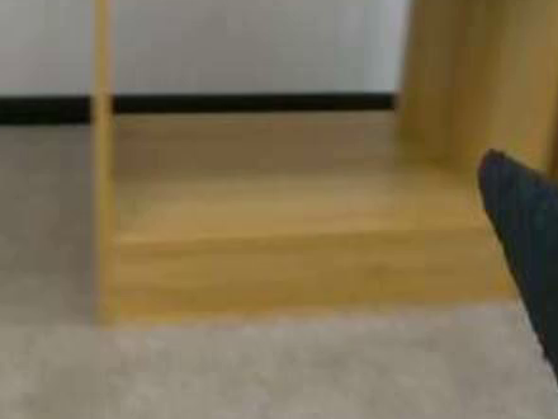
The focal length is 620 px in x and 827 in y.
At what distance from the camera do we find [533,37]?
851mm

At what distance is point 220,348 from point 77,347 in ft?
0.560

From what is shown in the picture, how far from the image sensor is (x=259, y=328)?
78.2 cm

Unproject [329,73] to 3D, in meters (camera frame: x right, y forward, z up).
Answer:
(0.099, 1.337, 0.219)

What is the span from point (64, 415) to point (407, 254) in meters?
0.442

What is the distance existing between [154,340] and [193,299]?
0.062 metres

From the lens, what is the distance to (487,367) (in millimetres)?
781

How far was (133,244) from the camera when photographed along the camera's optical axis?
0.704 metres

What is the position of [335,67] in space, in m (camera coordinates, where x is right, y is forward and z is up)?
(0.112, 1.337, 0.227)

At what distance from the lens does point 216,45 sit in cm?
126.5

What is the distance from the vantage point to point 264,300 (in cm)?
78.5

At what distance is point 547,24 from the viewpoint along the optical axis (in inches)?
32.53

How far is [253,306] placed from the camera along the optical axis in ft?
2.568

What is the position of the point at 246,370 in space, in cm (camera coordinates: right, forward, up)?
(-4.2, 71.6, -13.9)

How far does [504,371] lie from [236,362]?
1.042 feet

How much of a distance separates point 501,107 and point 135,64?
697 mm

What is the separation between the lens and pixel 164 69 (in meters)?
1.253

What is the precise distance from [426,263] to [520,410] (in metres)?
0.164
